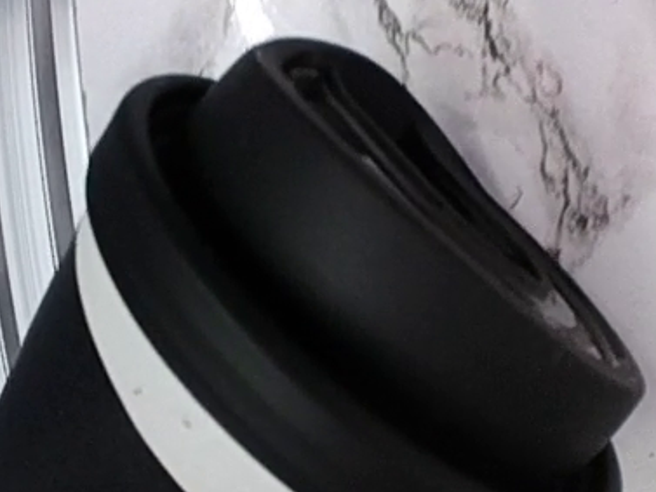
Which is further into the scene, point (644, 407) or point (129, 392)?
That would be point (644, 407).
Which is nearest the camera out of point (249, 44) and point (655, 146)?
That's point (655, 146).
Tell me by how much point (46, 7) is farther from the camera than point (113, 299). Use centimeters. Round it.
Roughly 10 centimetres.
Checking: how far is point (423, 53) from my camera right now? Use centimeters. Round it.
Its depth is about 13 centimetres.
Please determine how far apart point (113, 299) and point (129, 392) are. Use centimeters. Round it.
Estimated: 1 centimetre.
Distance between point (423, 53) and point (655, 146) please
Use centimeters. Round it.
Estimated: 5 centimetres.
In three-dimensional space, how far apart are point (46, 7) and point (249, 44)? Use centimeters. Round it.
Looks like 7 centimetres.
